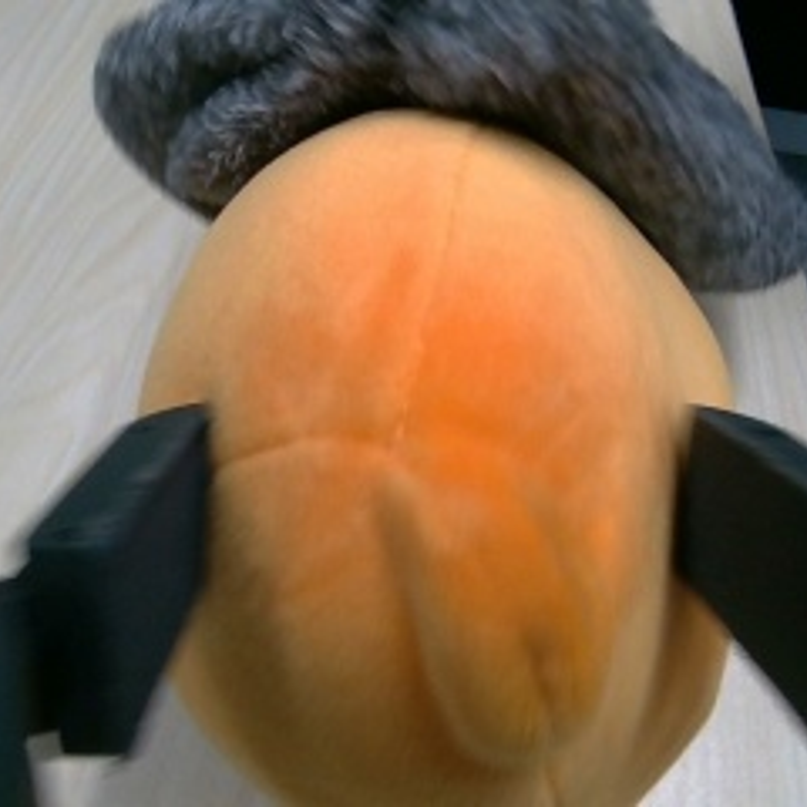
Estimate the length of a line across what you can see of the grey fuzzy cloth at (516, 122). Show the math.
Real size ≈ 13.4 cm
Edge pixels: (100, 59), (774, 162)
Apparent size = √((774 - 100)² + (162 - 59)²) = 682 px
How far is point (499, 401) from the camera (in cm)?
8.5
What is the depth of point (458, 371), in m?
0.085
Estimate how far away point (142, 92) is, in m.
0.141
